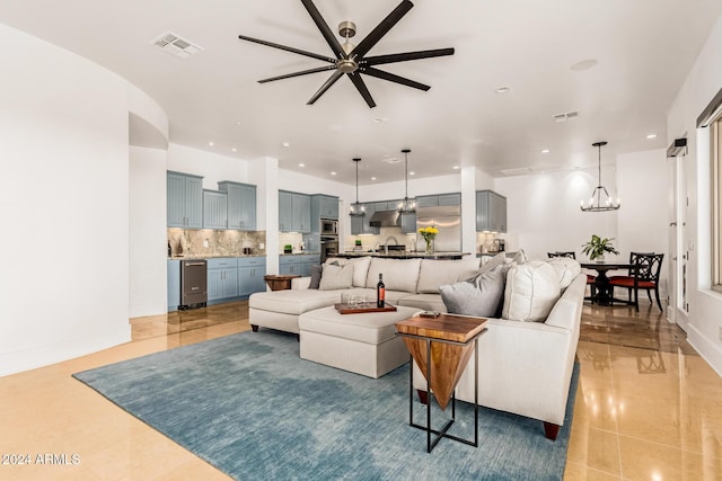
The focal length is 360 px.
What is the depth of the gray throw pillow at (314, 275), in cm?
504.7
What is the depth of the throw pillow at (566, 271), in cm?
293.4
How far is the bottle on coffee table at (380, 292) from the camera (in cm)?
344.1
